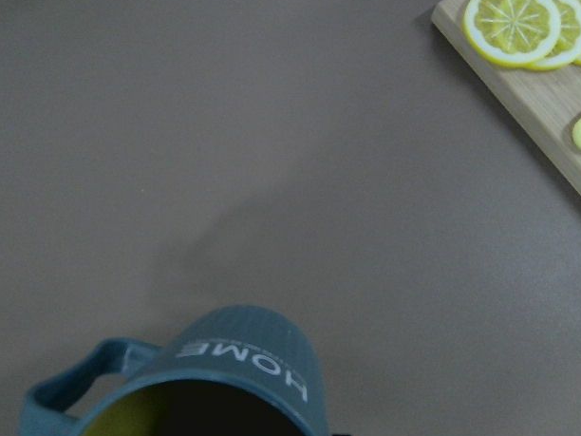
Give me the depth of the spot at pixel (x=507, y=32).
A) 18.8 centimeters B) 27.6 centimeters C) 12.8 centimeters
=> B
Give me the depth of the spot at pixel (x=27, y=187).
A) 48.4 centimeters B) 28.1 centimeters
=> B
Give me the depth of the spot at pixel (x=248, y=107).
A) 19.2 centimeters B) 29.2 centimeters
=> B
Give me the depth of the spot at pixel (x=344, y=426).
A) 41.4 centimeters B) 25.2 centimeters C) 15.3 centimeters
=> B
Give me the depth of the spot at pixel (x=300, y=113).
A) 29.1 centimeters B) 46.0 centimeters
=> A
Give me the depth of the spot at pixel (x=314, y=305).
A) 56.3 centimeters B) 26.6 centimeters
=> B
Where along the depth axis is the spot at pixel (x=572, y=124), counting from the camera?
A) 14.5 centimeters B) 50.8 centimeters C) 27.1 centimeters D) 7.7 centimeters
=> C
